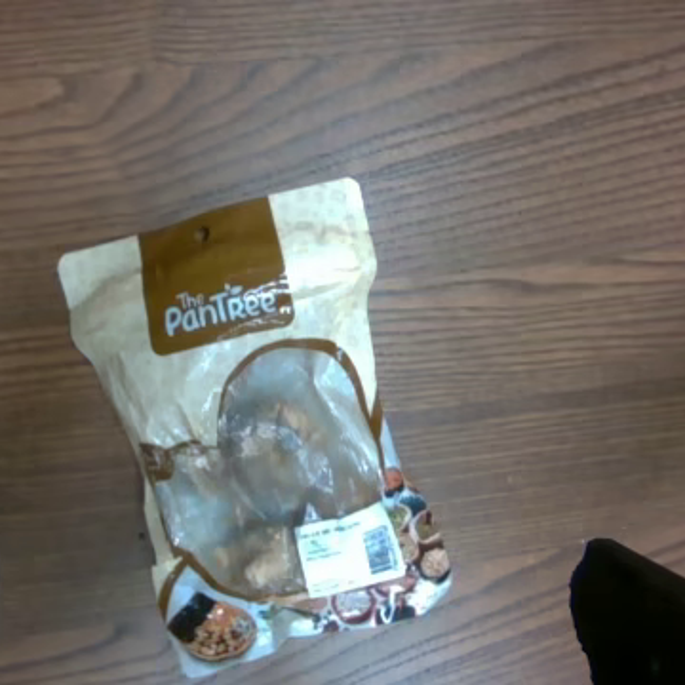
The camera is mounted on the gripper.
**Question:** will need to grip the white barcode label near <347, 545>, how wide is it
(Unit: mm)
**Answer:** Maybe 48 millimetres.

**Question:** Give an estimate of the distance between the white barcode label near <347, 545> and the packet near <215, 303>. (Unit: mm)
**Answer:** Best guess: 133 millimetres.

